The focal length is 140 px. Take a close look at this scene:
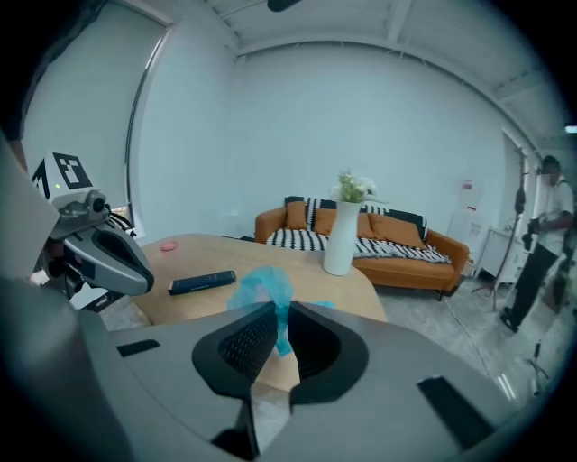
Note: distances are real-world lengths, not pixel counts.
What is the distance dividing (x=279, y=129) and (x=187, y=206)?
1225 mm

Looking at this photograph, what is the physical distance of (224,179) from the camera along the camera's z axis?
1543mm

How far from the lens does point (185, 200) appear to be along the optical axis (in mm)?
1089

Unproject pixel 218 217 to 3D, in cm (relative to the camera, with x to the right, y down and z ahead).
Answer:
(-83.3, -23.0, 158.6)

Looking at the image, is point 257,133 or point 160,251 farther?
point 257,133

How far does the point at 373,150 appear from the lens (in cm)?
106.3

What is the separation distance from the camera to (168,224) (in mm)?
966

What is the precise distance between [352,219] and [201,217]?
147.0 centimetres

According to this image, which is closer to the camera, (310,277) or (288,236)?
(310,277)

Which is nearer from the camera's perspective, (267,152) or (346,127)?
(346,127)

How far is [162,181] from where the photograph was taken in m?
0.830

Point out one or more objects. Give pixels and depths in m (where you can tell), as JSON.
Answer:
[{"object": "orange striped sofa", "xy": [378, 242], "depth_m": 0.908}, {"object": "blue trash", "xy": [263, 291]}]

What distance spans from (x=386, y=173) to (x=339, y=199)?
1.232 m

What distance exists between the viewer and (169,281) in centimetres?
31.9

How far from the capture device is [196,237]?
655 millimetres

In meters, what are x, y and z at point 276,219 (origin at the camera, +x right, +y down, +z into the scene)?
(-0.072, -0.124, 1.063)

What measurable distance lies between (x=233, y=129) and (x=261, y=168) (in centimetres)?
63.4

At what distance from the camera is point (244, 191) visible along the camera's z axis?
1.544 meters
